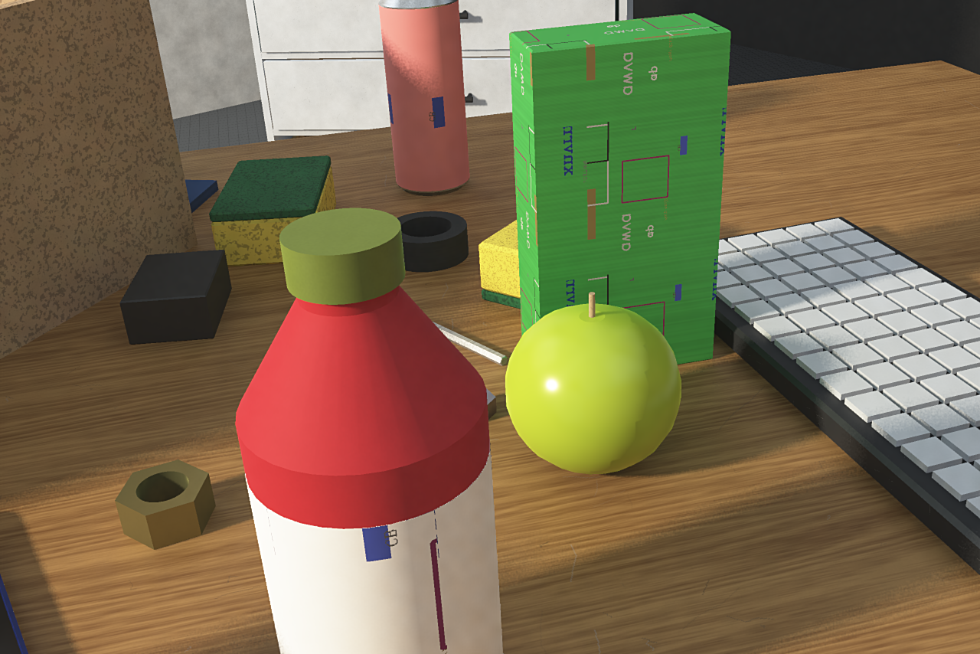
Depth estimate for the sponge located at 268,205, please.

About 634 millimeters

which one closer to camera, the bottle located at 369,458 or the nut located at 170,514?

The bottle

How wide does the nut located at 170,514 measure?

About 36 millimeters

